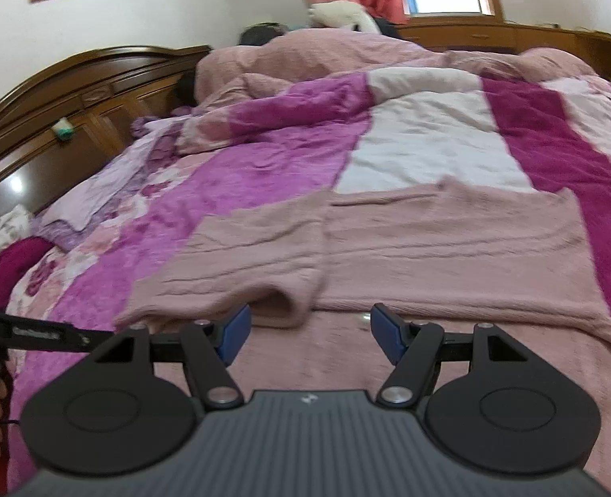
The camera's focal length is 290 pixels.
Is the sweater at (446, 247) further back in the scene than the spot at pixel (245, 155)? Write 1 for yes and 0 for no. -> 0
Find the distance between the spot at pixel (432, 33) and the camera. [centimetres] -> 167.5 cm
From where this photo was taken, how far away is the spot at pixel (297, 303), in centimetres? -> 22.5 cm
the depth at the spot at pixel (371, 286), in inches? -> 9.5 in
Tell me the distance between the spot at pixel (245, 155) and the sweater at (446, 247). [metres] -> 0.537 m
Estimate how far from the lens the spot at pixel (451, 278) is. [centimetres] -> 22.7 cm
